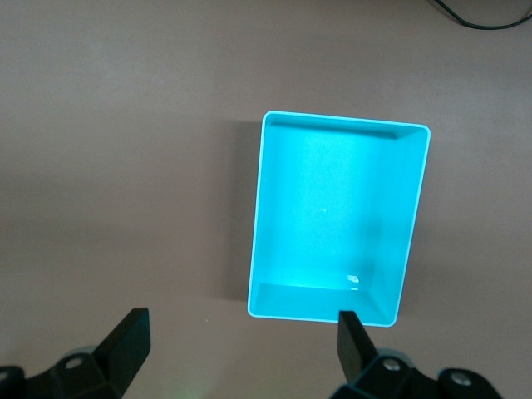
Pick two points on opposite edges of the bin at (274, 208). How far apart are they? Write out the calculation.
Real span ≈ 25.4 cm
Opposite edges: (255, 213), (413, 227)
Span in pixels = sqrt((413 - 255)^2 + (227 - 213)^2) = 159 px
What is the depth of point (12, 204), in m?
0.581
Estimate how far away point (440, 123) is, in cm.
55.2
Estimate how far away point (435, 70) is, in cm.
53.6
